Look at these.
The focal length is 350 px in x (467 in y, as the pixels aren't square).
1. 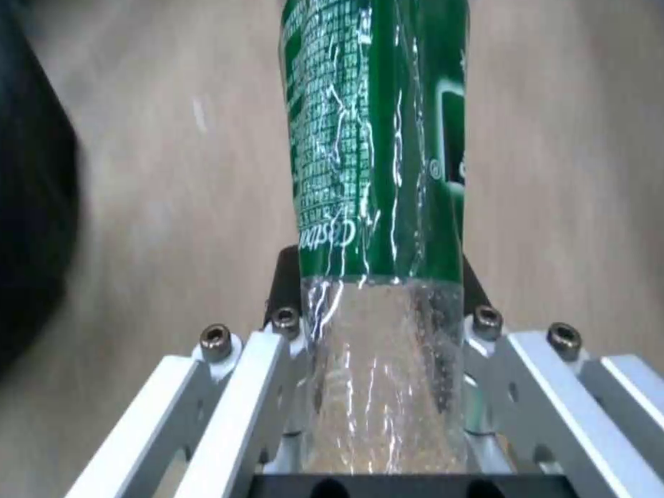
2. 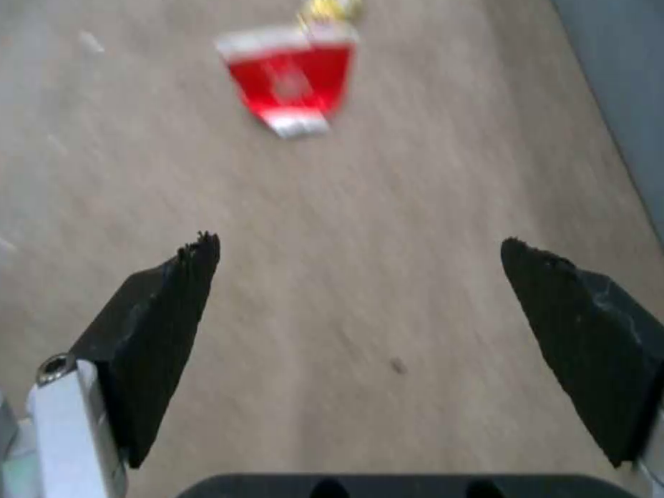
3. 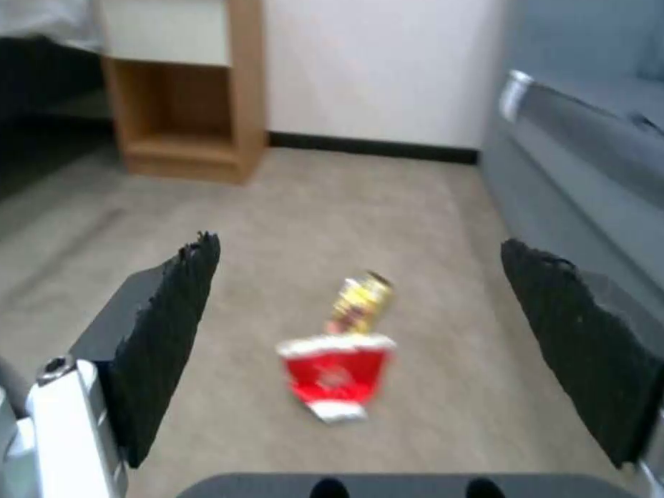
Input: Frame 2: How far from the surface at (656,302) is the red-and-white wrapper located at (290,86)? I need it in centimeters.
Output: About 46.0cm
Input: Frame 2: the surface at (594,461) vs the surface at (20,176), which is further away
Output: The surface at (20,176)
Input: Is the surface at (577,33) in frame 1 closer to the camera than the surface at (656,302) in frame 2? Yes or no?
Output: No
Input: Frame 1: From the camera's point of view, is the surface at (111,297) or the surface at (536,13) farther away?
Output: The surface at (536,13)
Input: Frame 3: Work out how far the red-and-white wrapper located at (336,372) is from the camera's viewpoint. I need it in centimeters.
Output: About 52.4cm
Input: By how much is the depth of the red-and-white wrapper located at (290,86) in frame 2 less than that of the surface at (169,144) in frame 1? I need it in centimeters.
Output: 17.5cm
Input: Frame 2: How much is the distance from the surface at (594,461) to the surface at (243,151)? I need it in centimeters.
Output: About 44.6cm
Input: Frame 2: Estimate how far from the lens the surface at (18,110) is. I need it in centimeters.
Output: About 48.9cm
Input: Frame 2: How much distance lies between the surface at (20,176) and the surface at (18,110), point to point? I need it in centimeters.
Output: About 10.8cm
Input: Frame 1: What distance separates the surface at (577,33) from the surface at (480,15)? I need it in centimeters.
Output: About 18.7cm
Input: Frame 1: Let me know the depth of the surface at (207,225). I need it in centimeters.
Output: About 52.5cm
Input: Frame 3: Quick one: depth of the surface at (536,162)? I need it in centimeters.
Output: About 79.9cm
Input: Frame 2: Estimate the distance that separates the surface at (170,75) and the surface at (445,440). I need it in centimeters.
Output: About 52.5cm
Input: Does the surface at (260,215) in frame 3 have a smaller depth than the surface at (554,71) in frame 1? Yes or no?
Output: No
